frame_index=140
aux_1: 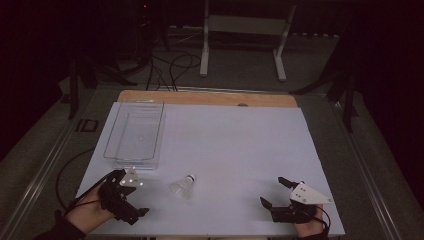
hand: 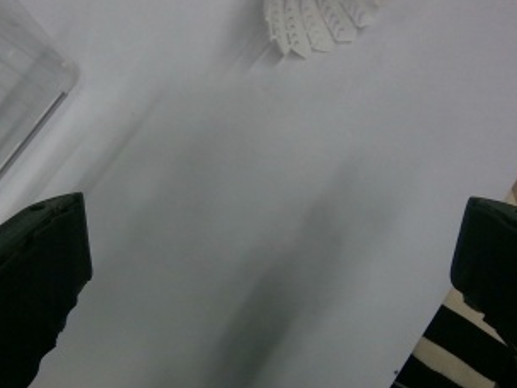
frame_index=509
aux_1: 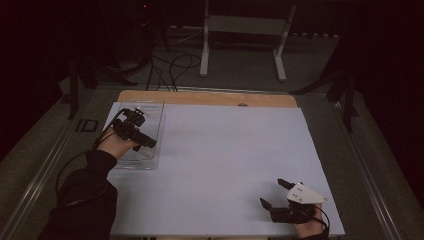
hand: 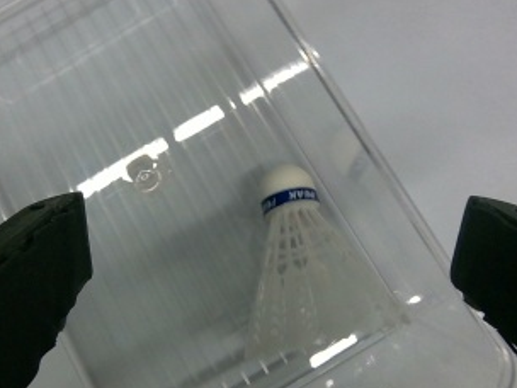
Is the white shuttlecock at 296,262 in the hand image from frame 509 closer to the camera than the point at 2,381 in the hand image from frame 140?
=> nope
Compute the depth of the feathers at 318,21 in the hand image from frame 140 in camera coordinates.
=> 18.6 cm
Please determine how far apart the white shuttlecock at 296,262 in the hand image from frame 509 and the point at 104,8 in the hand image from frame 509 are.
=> 17.2 cm
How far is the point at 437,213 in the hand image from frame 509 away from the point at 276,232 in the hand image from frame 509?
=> 8.0 cm
